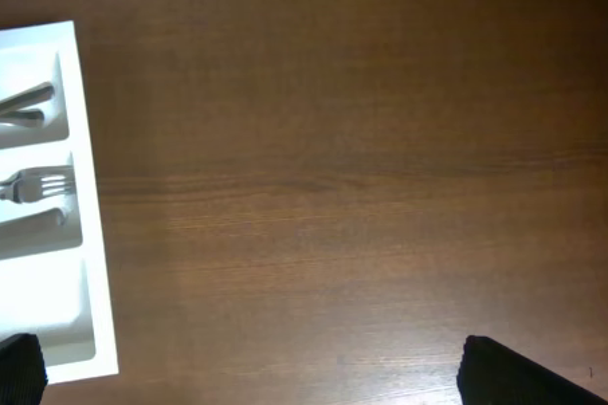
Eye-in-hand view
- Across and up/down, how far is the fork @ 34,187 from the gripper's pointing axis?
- 21.9 cm left, then 10.3 cm down.
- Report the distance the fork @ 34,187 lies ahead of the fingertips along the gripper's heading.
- 33.2 cm.
